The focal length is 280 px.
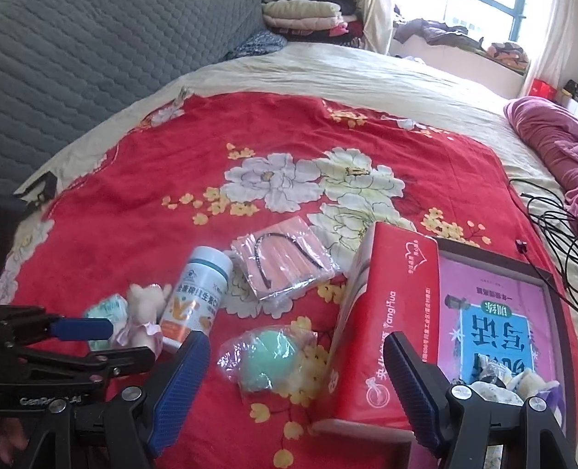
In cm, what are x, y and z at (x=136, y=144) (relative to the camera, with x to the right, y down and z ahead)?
(-33.5, -20.4, 53.8)

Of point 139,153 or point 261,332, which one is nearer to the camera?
point 261,332

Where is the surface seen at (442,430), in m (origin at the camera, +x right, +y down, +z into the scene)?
(0.043, 0.054, 0.057)

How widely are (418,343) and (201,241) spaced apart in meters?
0.272

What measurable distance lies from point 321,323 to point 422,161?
0.407m

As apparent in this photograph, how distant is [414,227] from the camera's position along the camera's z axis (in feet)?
1.226

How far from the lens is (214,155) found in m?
0.497

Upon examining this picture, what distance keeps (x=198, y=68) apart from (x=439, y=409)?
1.343 m

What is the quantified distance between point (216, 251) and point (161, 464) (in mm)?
217

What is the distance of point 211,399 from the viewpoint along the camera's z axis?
0.694ft

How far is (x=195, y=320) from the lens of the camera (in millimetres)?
239

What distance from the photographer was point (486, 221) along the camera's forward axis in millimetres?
393

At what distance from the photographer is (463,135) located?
0.652 metres

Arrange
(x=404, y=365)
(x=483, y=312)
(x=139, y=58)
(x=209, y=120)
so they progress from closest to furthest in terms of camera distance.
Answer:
(x=404, y=365), (x=483, y=312), (x=209, y=120), (x=139, y=58)

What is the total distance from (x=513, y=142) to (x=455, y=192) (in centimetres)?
56.8

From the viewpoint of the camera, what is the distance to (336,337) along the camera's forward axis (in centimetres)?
22.5

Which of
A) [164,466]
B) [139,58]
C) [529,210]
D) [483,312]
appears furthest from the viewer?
[139,58]

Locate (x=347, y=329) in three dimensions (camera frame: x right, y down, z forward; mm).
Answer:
(43, 71, 199)

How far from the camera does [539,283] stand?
0.290 meters

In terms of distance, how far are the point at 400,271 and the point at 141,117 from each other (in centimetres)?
74.1

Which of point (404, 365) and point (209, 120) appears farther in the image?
point (209, 120)

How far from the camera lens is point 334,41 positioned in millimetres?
1540

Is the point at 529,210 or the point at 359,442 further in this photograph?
the point at 529,210
